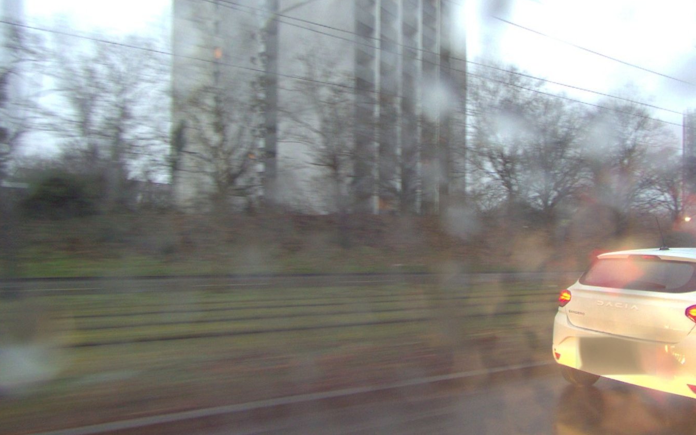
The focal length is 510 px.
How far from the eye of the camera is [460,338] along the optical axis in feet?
23.1

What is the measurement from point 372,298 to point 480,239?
24.3 metres

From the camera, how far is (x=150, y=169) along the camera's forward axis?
33845 millimetres

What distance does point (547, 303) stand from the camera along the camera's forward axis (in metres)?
4.47

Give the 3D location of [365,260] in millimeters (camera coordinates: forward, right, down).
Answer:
(27982, 967, 2292)

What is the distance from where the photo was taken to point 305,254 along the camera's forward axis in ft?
89.0

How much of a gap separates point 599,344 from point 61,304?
10.7 meters

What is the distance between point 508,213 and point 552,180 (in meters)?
3.64

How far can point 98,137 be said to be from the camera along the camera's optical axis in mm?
23463

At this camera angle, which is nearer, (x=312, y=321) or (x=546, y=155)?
(x=312, y=321)

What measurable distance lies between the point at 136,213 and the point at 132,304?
17.0 m

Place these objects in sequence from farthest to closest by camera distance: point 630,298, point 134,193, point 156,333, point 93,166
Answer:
point 134,193, point 93,166, point 156,333, point 630,298

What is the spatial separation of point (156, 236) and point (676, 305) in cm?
2371

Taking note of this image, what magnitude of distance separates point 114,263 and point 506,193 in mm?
25639

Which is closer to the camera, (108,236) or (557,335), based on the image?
(557,335)

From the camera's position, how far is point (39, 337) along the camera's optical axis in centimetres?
699

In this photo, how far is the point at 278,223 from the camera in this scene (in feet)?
96.4

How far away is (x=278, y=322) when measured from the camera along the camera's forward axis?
854cm

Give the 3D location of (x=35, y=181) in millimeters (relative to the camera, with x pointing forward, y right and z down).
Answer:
(23760, -14412, -1605)

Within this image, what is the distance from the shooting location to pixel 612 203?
41438 mm

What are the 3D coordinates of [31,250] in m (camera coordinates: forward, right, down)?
(21.42, -13.25, 1.36)

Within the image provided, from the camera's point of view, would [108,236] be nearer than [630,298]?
No

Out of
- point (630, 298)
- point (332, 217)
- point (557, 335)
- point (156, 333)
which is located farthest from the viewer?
point (332, 217)
